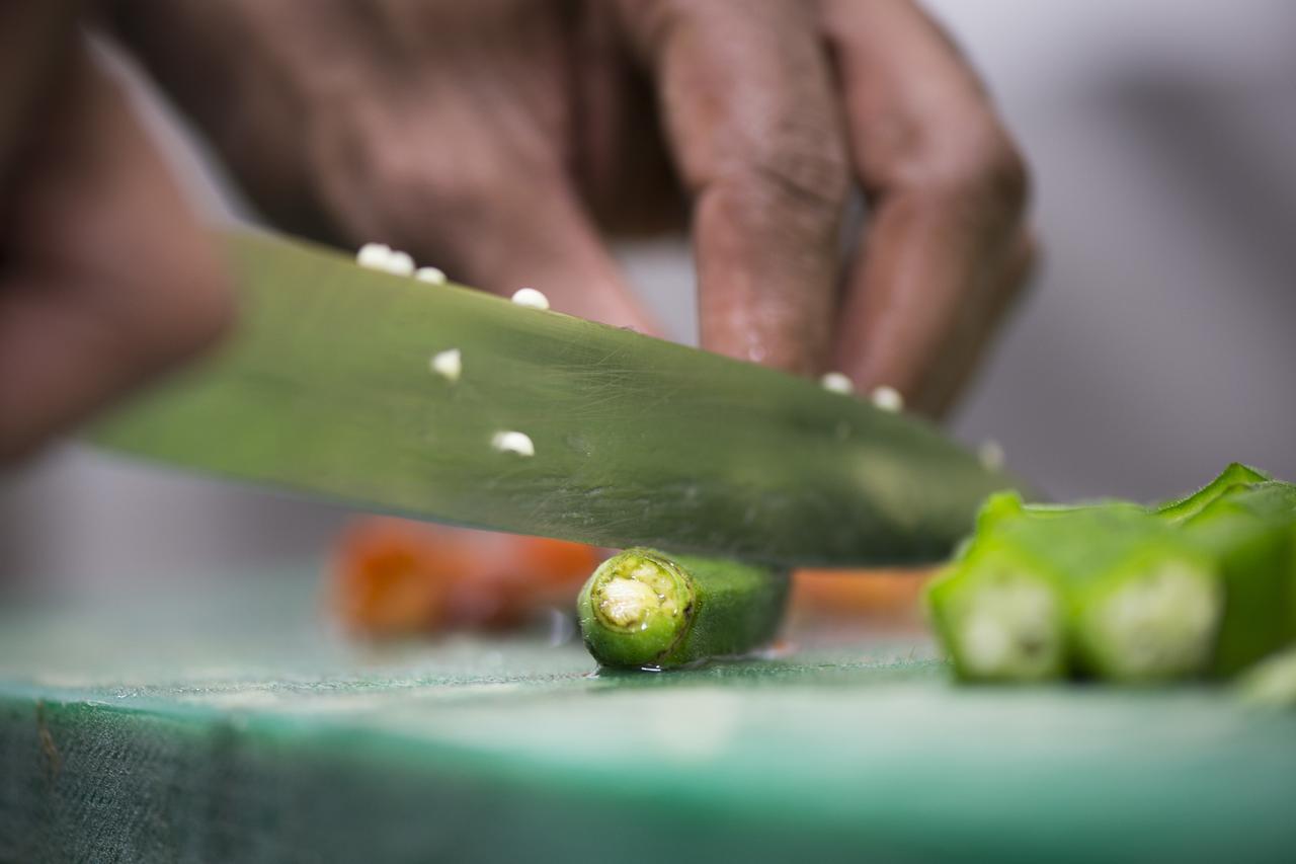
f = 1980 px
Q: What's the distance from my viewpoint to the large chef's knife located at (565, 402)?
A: Its depth is about 0.306 meters.
